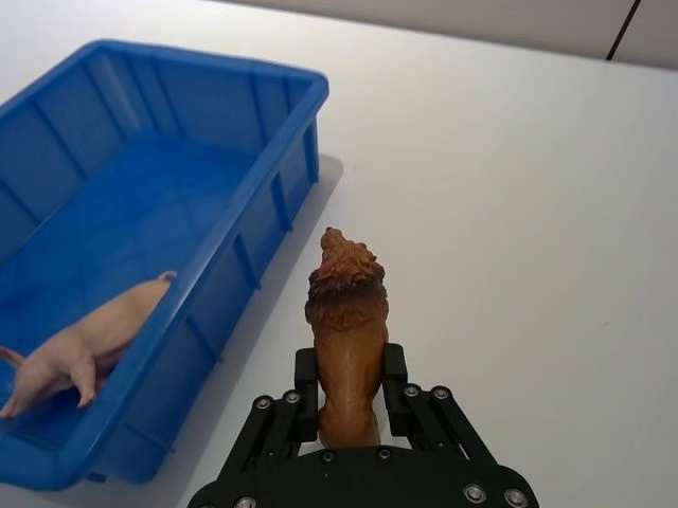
[request] Estimate how far from the lens pixel (x=81, y=236) is.
[reply] 26.7cm
[request] Estimate how far from the lens pixel (x=74, y=249) is.
[reply] 26.2cm
[request] Estimate how far from the lens pixel (x=213, y=433) is.
[reply] 19.5cm
[request] Estimate how far from the lens pixel (x=585, y=270) is.
[reply] 24.3cm
[request] Estimate how far from the lens pixel (x=632, y=241) is.
[reply] 25.4cm
